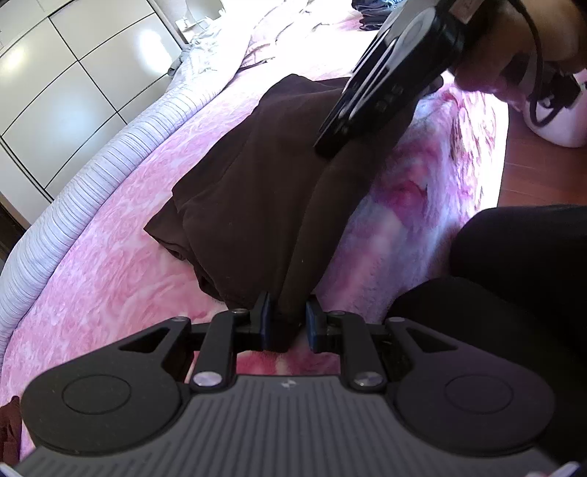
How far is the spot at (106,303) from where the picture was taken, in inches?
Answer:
About 12.2in
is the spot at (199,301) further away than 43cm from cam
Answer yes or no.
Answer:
No
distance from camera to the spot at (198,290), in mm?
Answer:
About 239mm
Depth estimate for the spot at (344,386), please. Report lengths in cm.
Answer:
About 6.0cm
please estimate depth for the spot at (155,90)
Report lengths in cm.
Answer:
About 186.6cm
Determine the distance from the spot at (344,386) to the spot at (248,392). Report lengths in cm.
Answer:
About 2.3cm
